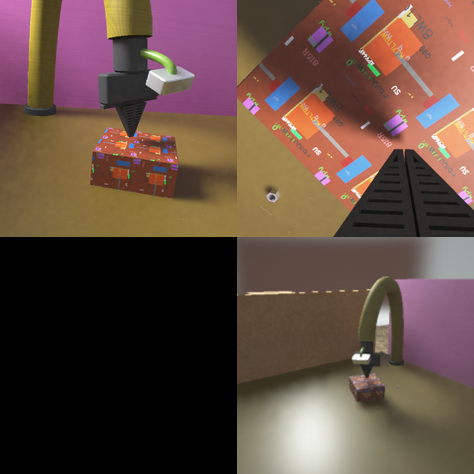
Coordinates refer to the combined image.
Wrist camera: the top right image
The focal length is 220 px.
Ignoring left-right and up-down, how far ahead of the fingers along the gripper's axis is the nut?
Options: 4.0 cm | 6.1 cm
6.1 cm
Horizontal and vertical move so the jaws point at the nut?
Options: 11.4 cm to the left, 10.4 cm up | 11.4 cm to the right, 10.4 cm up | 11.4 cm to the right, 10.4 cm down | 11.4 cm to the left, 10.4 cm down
11.4 cm to the left, 10.4 cm down
